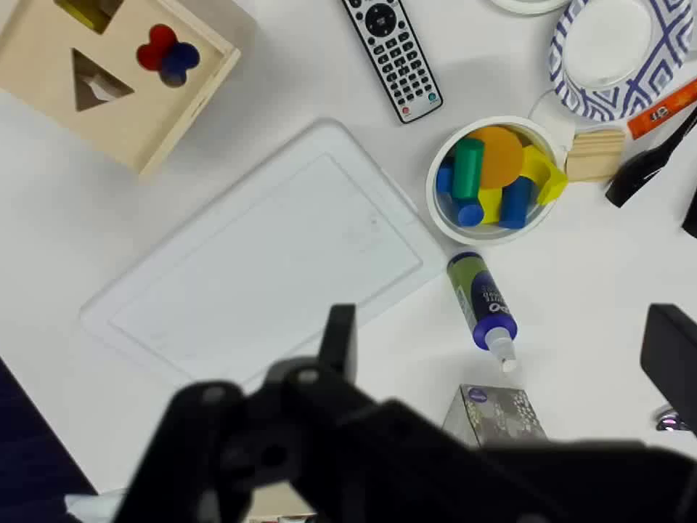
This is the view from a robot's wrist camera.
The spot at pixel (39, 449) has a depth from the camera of 1.79 m.
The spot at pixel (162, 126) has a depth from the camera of 0.44 m.
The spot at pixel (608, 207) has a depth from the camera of 0.64 m.
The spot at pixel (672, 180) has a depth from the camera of 0.63 m.
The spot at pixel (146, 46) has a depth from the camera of 0.41 m.
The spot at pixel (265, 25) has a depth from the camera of 0.53 m.
